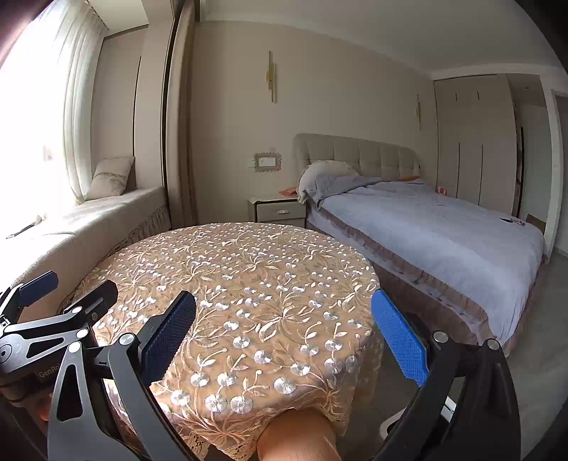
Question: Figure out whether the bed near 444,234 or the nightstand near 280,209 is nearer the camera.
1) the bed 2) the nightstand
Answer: 1

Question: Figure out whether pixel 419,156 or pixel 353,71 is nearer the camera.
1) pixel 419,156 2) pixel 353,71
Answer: 2

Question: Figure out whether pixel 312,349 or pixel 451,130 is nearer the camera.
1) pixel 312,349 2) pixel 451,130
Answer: 1

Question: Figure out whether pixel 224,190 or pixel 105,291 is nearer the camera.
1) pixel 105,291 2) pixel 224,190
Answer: 1

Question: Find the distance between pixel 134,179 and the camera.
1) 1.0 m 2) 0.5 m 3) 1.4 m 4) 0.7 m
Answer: 3

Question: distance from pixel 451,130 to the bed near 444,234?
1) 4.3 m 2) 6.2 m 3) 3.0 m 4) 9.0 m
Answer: 3

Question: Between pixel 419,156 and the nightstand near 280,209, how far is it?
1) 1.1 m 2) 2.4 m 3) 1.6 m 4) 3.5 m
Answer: 2

